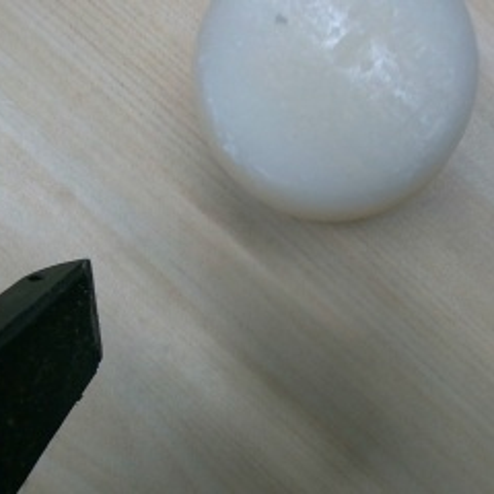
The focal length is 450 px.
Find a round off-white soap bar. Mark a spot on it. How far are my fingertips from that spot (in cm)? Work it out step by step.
Where the fingertips would meet: at (310, 272), depth ~ 11.2 cm
Round off-white soap bar: at (338, 77), depth ~ 9.4 cm
Ahead = object depth - fingertip depth = 9.4 - 11.2 = -1.8 cm
Right of the fingertips ~ 0.5 cm
Down from the fingertips ~ -4.2 cm
Total distance = sqrt(ahead**2 + right**2 + down**2) = sqrt((-1.8)**2 + 0.5**2 + (-4.2)**2) = 4.6 cm
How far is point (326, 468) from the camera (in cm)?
14.0
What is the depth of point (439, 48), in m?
0.095
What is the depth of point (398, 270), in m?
0.137
